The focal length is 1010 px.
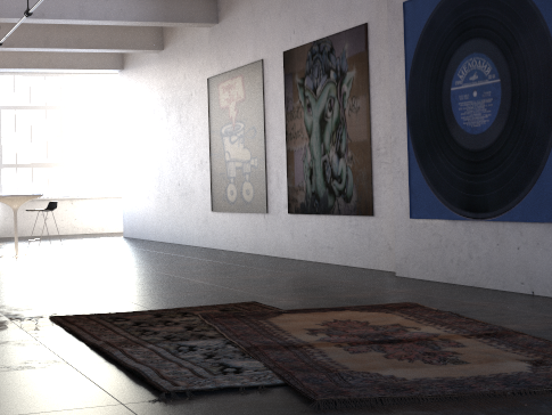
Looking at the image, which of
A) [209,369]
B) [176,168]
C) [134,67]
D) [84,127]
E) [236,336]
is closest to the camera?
[209,369]

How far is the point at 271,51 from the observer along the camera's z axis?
1353cm

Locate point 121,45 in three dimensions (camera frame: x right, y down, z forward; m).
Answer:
(-2.76, -2.89, 17.73)

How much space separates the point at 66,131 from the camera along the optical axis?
2322cm

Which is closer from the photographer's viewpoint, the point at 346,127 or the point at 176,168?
the point at 346,127

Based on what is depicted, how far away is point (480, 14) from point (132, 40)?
10109 mm

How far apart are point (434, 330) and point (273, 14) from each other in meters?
7.99

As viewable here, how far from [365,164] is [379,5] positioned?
1.74 meters

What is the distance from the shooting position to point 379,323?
21.6 ft

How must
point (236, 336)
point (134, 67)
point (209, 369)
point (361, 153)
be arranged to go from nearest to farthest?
1. point (209, 369)
2. point (236, 336)
3. point (361, 153)
4. point (134, 67)

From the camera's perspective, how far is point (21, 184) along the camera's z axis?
22.8m

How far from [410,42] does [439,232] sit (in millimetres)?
1862

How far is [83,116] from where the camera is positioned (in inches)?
920

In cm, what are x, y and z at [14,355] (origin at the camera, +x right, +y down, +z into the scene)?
(-152, 86, 578)

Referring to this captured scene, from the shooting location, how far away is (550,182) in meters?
8.02

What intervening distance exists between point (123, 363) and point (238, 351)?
0.69 meters

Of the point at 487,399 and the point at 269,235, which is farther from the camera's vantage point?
the point at 269,235

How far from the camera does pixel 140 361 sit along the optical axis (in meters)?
5.31

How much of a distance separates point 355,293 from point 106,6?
7725 millimetres

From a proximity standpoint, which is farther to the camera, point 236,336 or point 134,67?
point 134,67

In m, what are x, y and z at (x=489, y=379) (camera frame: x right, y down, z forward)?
(0.97, 0.78, 4.67)

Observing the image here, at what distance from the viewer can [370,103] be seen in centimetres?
1109

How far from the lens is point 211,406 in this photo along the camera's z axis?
4.30 metres
